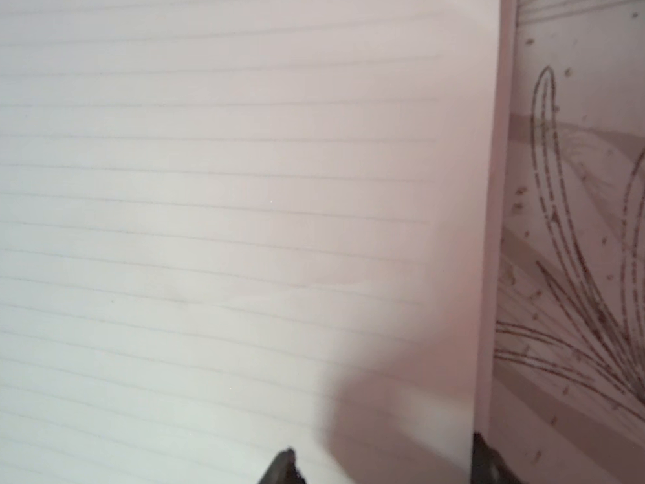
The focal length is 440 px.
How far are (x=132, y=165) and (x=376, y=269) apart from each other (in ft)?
0.230

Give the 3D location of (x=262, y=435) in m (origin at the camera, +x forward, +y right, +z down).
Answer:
(0.116, -0.014, 0.046)

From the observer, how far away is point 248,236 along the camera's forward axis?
4.37 inches

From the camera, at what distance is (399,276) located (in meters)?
0.101

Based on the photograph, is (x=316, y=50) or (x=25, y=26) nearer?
(x=316, y=50)

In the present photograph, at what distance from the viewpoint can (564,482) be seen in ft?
0.314

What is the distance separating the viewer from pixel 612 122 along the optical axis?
84 millimetres

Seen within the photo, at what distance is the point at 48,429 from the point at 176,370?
0.176 feet

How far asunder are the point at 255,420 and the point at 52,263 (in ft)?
0.242

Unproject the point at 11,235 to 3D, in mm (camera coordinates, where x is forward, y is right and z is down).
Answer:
(144, -90, -2)

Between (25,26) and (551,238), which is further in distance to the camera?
(25,26)

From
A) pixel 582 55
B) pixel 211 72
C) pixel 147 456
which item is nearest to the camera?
pixel 582 55

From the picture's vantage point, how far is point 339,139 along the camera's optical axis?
99 mm

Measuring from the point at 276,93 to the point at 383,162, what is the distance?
2.9cm

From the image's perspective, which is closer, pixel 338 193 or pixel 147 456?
pixel 338 193

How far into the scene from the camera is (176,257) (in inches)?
4.73

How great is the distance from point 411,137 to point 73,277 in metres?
0.103

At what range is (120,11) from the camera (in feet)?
0.392

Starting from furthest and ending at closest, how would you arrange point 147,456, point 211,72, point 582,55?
1. point 147,456
2. point 211,72
3. point 582,55

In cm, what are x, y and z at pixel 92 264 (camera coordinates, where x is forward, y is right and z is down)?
(13.2, -6.2, 0.5)

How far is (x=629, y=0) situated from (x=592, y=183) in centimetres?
3.5

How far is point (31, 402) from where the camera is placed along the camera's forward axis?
0.148 meters

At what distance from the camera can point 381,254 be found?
0.101 meters
